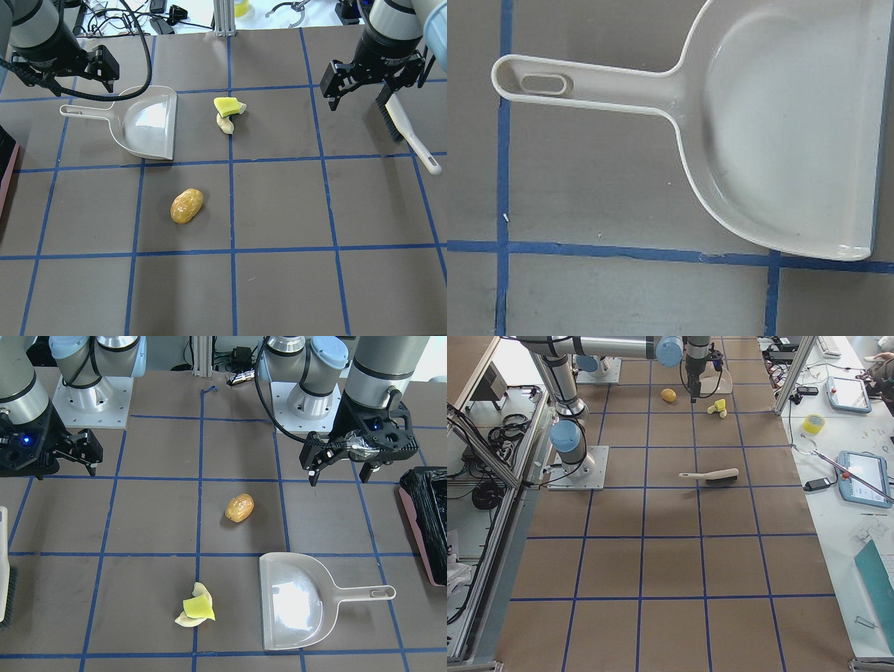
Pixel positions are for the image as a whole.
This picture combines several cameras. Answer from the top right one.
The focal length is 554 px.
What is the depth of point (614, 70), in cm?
40.6
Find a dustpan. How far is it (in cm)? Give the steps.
Location: (794, 125)
Opposite edges: (493, 83), (884, 118)
Apparent size = √((884 − 493)² + (118 − 83)²) = 393 px
Real size ≈ 30.0 cm
Depth = focal length × real size ÷ apparent size = 554 × 30.0 ÷ 393 = 42.3 cm
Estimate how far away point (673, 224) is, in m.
0.48
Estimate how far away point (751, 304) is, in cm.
48.4
